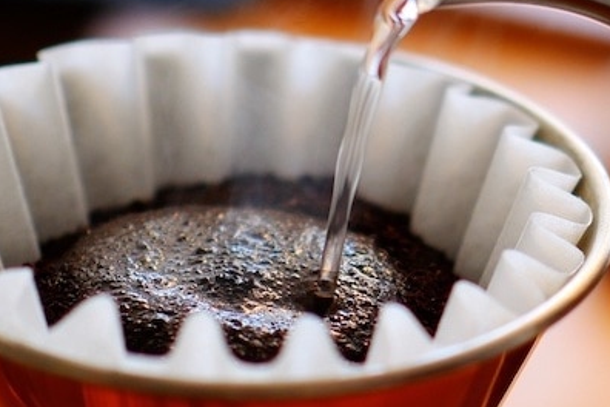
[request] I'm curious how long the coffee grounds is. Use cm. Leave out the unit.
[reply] 6.9
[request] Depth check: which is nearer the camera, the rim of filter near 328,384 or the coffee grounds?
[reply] rim of filter
